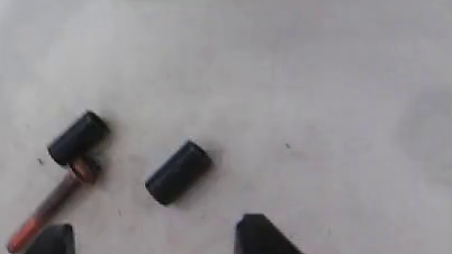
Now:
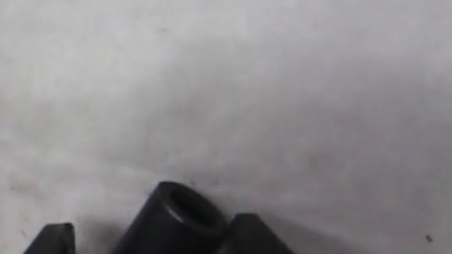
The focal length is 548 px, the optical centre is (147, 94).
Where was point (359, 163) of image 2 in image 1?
[263, 63]
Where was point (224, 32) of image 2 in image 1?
[201, 15]
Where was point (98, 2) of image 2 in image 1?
[149, 11]
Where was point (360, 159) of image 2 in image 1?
[263, 61]
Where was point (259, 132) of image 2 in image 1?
[218, 56]
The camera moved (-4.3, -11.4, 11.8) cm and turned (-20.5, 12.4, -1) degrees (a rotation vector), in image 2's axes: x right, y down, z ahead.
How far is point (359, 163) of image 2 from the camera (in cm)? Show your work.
Same point in image 1: (263, 63)
Lens distortion: small
Corrected for the turn = (263, 63) rotated by (20.5, -12.4, 1) degrees = (149, -143)
Shift in y = -143 - 163 = -306 px
Pixels from centre = -143 - 94 = -237 px
Depth = (focal length * move down - pixels from centre * move ahead) / shift = (548 * (-11.4) - (-237) * 11.8) / (-306) = (-6247.2 - (-2796.6)) / (-306) = -3450.6 / (-306) = 11.3 cm
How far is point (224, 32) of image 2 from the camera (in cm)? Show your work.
Same point in image 1: (201, 15)
Lens distortion: small
Corrected for the turn = (201, 15) rotated by (20.5, -12.4, 1) degrees = (83, -207)
Shift in y = -207 - 32 = -239 px
Pixels from centre = -207 - 94 = -301 px
Depth = (focal length * move down - pixels from centre * move ahead) / shift = (548 * (-11.4) - (-301) * 11.8) / (-239) = (-6247.2 - (-3551.8)) / (-239) = -2695.4 / (-239) = 11.3 cm
